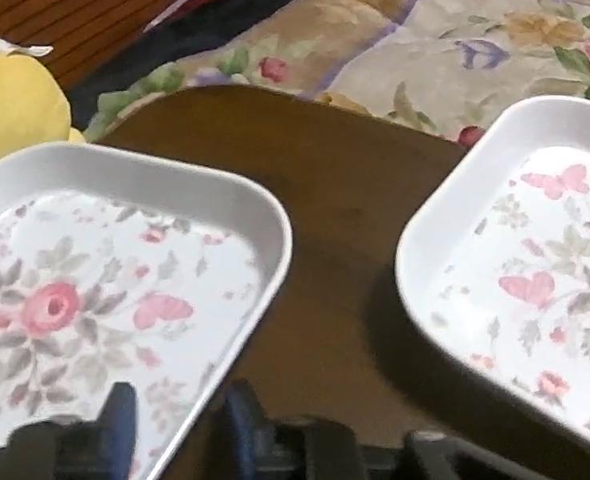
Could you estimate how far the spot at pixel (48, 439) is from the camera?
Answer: About 0.087 m
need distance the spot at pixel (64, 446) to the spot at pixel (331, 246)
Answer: About 0.138 m
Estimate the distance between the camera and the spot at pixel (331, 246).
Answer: About 0.215 m
